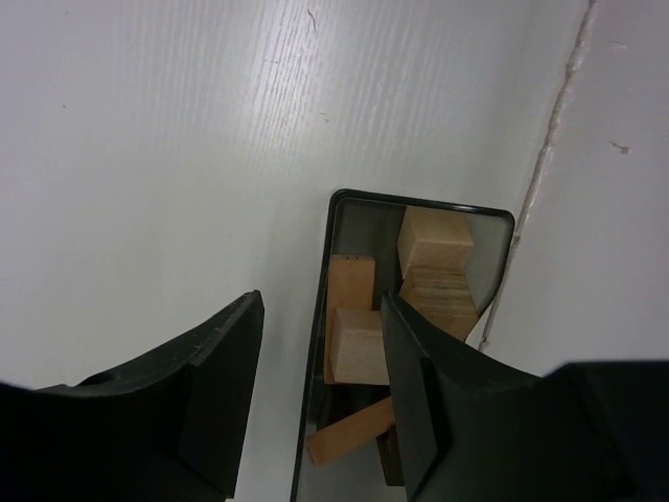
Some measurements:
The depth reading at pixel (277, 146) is 22.3 cm.
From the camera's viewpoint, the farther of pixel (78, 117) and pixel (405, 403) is pixel (78, 117).
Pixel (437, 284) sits 19.9 cm from the camera.
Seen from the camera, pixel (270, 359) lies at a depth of 24.9 cm.
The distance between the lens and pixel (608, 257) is 24.2 cm.
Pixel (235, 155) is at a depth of 22.3 cm.
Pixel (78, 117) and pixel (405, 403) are 21.9 cm apart.
